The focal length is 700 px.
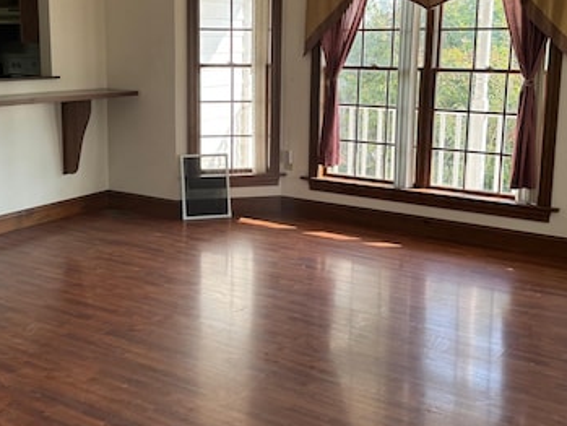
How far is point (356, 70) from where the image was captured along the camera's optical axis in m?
5.74

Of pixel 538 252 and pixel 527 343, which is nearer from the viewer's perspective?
pixel 527 343

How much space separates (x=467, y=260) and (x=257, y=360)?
7.19 ft

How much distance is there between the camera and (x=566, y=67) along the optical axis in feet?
16.2

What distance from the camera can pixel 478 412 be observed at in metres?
2.99

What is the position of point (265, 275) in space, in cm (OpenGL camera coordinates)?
(-12, -40, -458)

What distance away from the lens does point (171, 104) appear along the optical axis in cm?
577

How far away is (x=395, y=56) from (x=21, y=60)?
10.3 ft

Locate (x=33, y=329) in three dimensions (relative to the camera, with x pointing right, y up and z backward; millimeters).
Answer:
(-1310, -605, -3670)

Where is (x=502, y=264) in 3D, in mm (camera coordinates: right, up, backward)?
(1504, -343, -4990)

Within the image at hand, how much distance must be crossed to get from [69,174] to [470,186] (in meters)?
3.32

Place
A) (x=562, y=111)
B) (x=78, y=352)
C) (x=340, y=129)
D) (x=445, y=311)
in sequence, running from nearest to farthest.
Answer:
(x=78, y=352), (x=445, y=311), (x=562, y=111), (x=340, y=129)

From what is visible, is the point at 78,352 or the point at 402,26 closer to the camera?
the point at 78,352

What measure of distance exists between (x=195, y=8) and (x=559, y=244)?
3.31 metres

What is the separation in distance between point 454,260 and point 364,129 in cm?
140

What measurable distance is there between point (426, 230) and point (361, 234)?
507 millimetres

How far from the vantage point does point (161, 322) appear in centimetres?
379

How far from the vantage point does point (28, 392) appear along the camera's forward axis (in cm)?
302

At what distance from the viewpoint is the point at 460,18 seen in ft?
17.3

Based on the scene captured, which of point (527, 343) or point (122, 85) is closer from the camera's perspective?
point (527, 343)

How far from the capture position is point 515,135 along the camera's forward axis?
5.13 meters

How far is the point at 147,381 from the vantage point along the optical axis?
3.14 m

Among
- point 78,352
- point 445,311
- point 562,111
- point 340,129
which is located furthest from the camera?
point 340,129
